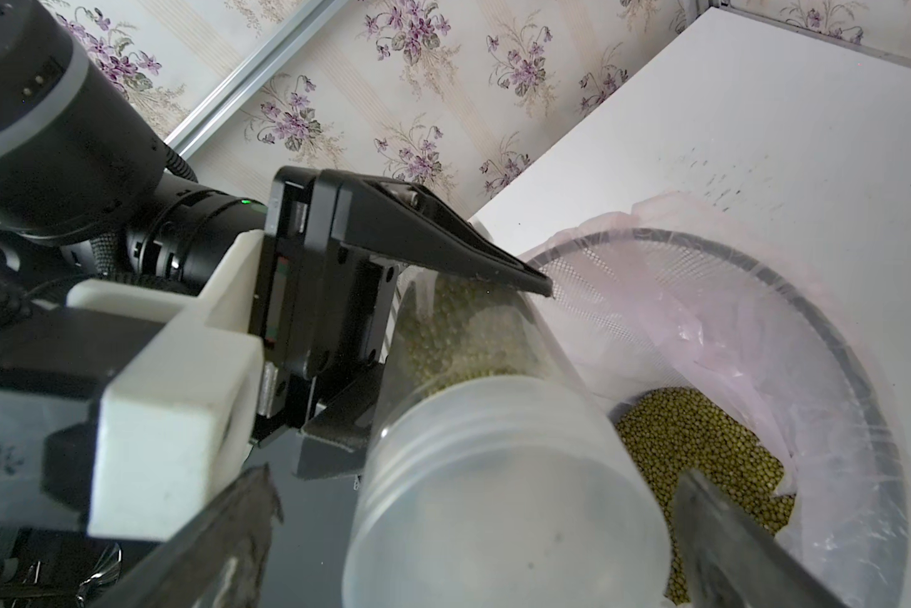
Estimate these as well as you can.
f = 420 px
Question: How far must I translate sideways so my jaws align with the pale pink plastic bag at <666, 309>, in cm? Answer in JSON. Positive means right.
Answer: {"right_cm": 13.4}

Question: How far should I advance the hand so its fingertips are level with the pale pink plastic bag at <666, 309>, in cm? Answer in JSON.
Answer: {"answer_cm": 18.2}

